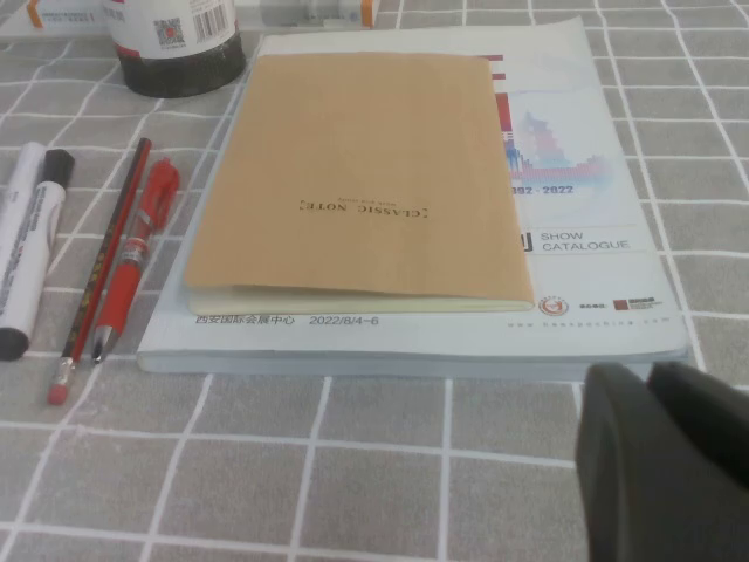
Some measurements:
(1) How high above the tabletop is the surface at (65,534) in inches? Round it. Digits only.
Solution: 0
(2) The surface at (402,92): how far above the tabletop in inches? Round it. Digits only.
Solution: 1
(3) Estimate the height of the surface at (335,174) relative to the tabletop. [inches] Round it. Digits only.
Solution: 1
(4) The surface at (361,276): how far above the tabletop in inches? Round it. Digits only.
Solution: 1
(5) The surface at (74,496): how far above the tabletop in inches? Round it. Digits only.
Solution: 0
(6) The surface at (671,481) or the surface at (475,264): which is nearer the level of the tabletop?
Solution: surface at (475,264)
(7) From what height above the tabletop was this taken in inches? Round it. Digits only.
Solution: 9
